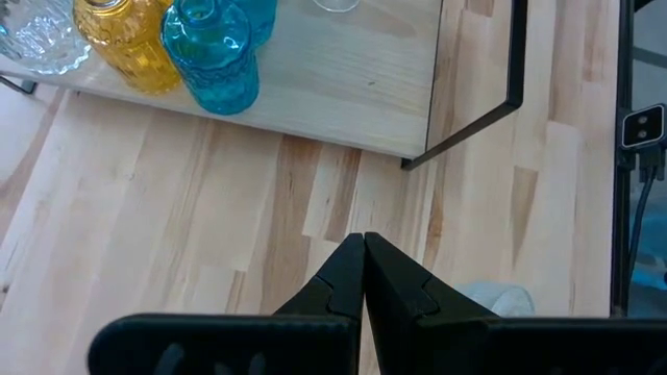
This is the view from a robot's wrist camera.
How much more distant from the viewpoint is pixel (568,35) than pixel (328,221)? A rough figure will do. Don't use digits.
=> nine centimetres
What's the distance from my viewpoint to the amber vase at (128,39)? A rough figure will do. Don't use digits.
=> twenty-three centimetres
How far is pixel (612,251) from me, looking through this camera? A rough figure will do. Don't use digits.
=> forty centimetres
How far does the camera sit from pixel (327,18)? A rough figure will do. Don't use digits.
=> thirty-five centimetres
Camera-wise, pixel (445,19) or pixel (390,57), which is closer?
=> pixel (390,57)
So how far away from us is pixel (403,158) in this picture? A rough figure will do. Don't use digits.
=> thirty-seven centimetres
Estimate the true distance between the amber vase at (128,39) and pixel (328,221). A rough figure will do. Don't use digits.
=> twenty-three centimetres
